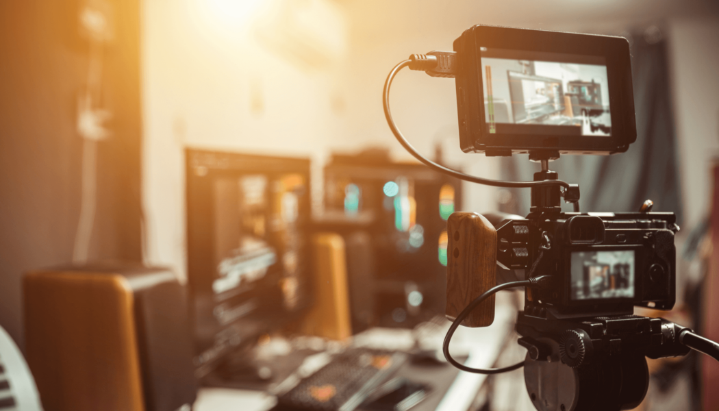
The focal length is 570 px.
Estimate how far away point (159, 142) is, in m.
1.110
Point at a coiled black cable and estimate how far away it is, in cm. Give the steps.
Location: (442, 168)
Endpoints: (382, 103), (567, 186)
Span in pixels = √((567 - 382)² + (186 - 103)²) = 203 px
Actual span ≈ 17.7 cm
Depth = focal length × actual span / span in pixels = 570 × 17.7 / 203 = 49.7 cm
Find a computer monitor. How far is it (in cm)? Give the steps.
Location: (244, 248)
Endpoints: (207, 373), (255, 155)
Span in pixels = √((255 - 207)² + (373 - 155)²) = 223 px
Actual span ≈ 39.5 cm
Depth = focal length × actual span / span in pixels = 570 × 39.5 / 223 = 101.0 cm
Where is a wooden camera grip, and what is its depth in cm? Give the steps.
Location: (471, 267)
Endpoints: (470, 212), (471, 326)
Span in pixels = √((471 - 470)² + (326 - 212)²) = 114 px
Actual span ≈ 9.4 cm
Depth = focal length × actual span / span in pixels = 570 × 9.4 / 114 = 47.0 cm
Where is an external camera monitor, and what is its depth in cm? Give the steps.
Location: (544, 93)
Endpoints: (456, 83), (633, 101)
Span in pixels = √((633 - 456)² + (101 - 83)²) = 178 px
Actual span ≈ 15.5 cm
Depth = focal length × actual span / span in pixels = 570 × 15.5 / 178 = 49.6 cm
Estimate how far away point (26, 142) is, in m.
0.866
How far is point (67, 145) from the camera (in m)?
0.939
